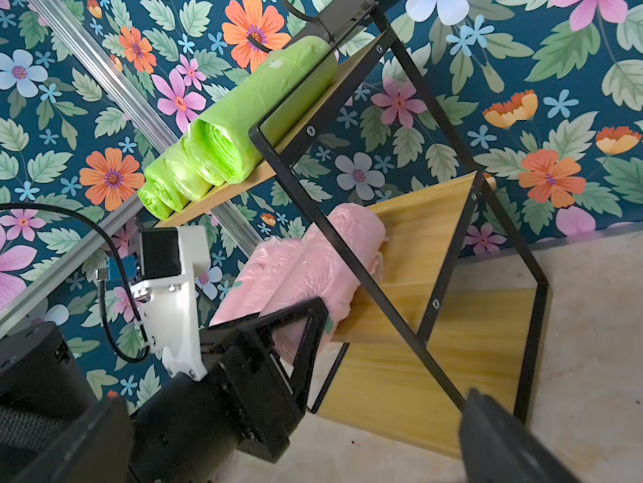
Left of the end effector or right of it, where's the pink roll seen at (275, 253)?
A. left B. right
A
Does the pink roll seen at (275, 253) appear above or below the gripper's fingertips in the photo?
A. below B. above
B
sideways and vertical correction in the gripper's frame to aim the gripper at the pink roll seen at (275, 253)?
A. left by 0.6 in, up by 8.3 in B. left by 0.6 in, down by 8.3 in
B
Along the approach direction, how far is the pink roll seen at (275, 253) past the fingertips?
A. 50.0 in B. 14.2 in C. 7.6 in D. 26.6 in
B
